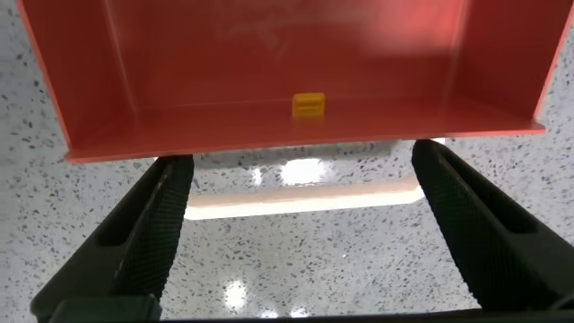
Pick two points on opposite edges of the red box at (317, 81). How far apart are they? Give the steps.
Actual size: about 18.9 cm
Opposite edges: (47, 81), (548, 81)
Apparent size = 548 - 47 = 501 px
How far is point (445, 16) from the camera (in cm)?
15.6
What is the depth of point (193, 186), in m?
0.194
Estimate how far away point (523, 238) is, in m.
0.070
